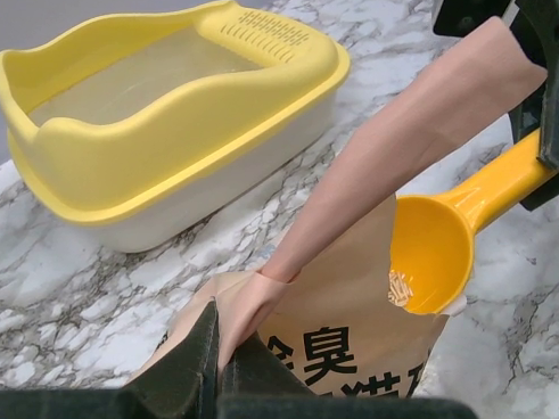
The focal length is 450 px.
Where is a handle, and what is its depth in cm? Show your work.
Location: (514, 174)
Edges: (488, 164), (515, 204)
Span in the image = √((515 − 488)² + (204 − 164)²) = 48 px
Physical span ≈ 2.2 cm
Distance = focal length × physical span ÷ span in the image = 450 × 2.2 ÷ 48 = 20.6 cm
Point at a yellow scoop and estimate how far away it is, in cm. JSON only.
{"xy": [435, 226], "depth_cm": 21.0}
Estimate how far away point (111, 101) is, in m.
0.596
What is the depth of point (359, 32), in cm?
65.8
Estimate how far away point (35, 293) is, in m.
0.474
